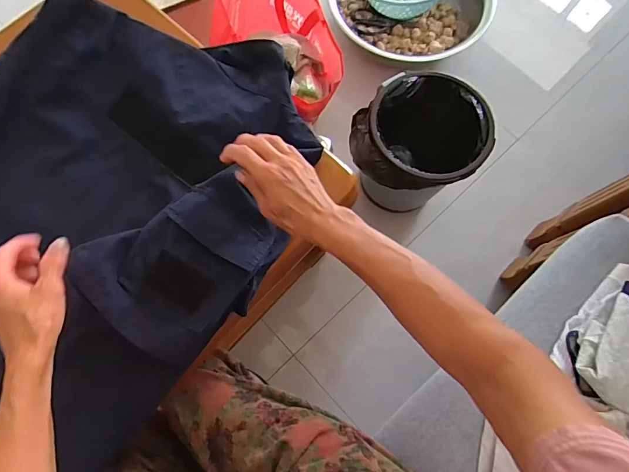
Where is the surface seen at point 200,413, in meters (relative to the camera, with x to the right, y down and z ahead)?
(-0.142, 0.219, 0.487)

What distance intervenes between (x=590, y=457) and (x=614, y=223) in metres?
0.445

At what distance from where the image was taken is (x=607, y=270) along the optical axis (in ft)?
1.851

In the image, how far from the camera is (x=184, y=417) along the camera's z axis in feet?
1.608

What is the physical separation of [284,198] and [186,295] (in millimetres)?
164

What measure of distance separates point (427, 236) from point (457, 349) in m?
0.981

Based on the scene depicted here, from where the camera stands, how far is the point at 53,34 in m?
0.483

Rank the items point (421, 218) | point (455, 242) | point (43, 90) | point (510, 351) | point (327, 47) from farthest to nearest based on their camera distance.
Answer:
1. point (455, 242)
2. point (421, 218)
3. point (327, 47)
4. point (43, 90)
5. point (510, 351)

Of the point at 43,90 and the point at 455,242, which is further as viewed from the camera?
the point at 455,242

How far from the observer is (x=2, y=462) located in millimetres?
281

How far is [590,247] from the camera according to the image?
1.867ft

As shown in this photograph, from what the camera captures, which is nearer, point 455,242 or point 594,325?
point 594,325

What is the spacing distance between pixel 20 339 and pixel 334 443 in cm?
33.6

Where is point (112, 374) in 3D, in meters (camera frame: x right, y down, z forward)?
(-0.232, 0.158, 0.445)

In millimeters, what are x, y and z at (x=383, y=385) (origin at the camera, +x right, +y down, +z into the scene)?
(166, 365, 1007)

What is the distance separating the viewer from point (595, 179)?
3.544ft

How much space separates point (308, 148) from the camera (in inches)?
20.45

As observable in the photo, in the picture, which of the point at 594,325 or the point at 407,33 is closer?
the point at 594,325

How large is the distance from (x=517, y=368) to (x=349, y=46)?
1013mm

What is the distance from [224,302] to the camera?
1.477 feet

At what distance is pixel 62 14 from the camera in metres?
0.480

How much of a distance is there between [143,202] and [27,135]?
0.580 feet

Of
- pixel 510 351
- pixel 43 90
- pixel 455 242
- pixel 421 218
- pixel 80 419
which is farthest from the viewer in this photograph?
pixel 455 242
